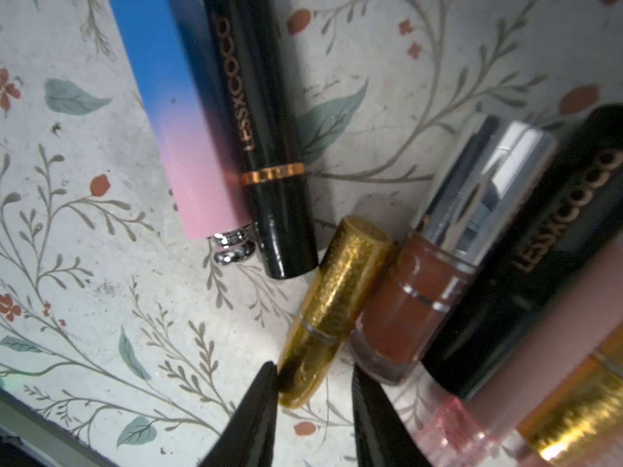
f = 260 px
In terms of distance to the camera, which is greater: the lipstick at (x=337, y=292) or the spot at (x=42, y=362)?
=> The spot at (x=42, y=362), it's more distant.
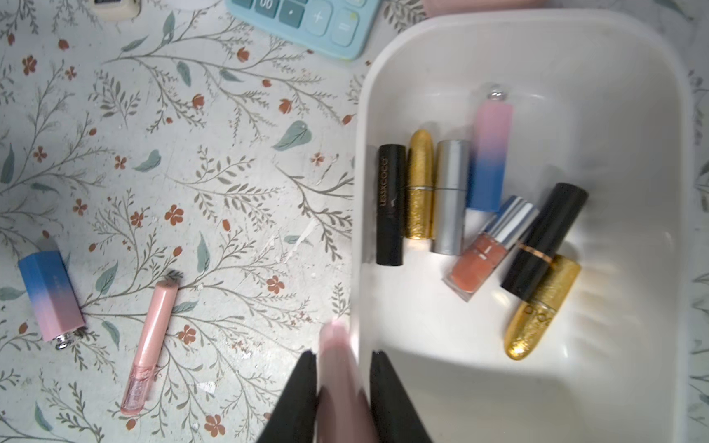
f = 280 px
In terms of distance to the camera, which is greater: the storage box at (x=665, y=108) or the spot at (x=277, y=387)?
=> The spot at (x=277, y=387), it's more distant.
